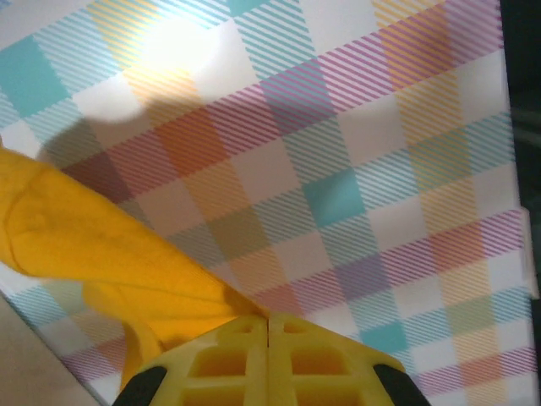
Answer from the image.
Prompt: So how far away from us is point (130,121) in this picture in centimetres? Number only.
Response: 49.6

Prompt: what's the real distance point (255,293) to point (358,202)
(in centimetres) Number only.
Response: 25.8

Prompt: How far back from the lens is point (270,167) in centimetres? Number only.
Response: 52.6

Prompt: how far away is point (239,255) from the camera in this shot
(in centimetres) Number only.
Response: 59.7

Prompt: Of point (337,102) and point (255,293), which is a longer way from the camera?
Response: point (255,293)

